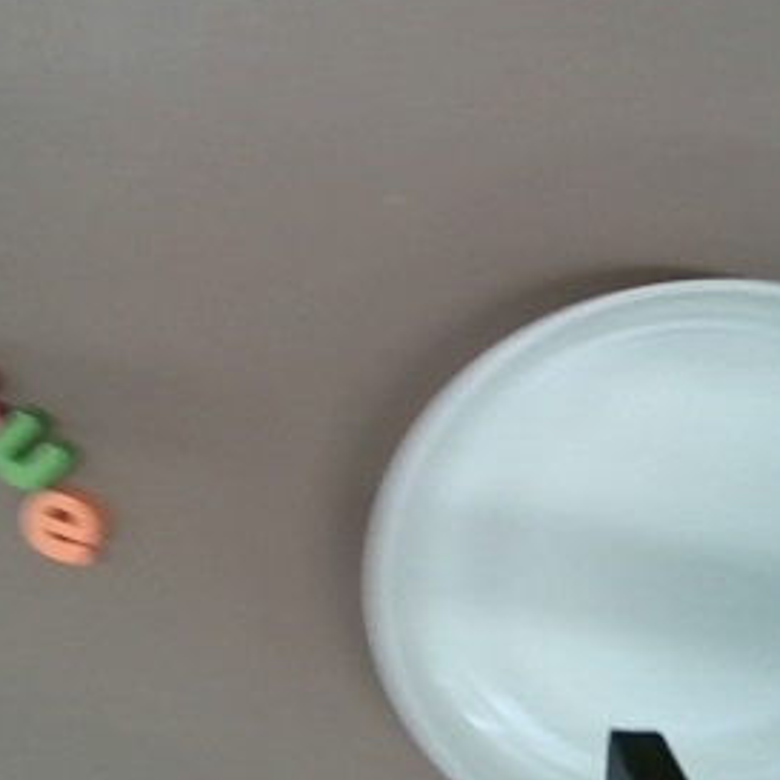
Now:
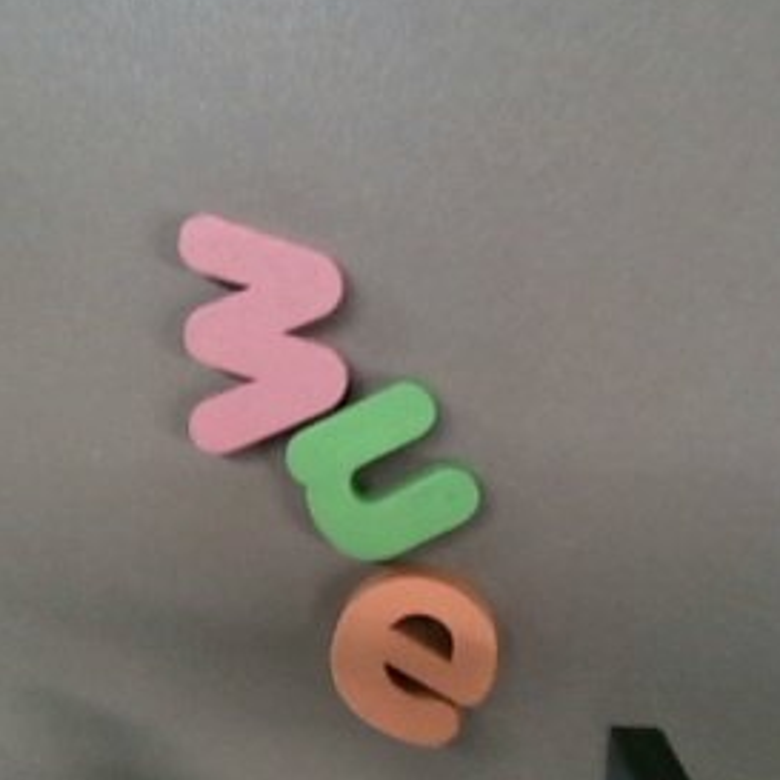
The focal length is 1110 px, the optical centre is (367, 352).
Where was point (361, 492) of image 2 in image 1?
[16, 460]
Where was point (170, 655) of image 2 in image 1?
out of view
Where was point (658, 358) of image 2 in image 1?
[128, 376]
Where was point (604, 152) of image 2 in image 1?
[77, 289]
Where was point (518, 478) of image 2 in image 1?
[86, 440]
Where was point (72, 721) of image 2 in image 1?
out of view
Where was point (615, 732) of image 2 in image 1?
on the gripper
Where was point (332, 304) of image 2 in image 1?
out of view
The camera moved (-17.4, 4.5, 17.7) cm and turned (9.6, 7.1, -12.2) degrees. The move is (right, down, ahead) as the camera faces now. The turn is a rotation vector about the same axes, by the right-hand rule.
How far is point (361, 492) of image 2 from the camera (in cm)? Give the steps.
Same point in image 1: (16, 460)
Lens distortion: small
Without the rotation = (16, 460) rotated by (-9.6, -7.1, 12.2) degrees = (-190, 563)
Parallax in x = -190 − 361 = -551 px
Pixels from centre = -190 − 367 = -557 px
Depth = (focal length × move right − pixels from centre × move ahead) ÷ parallax = (1110 × (-17.4) − (-557) × 17.7) ÷ (-551) = (-19314 − (-9858.9)) ÷ (-551) = -9455.1 ÷ (-551) = 17.2 cm
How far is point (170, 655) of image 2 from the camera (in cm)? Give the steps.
Same point in image 1: out of view, so can't triangulate
Depth ≈ 18.0 cm
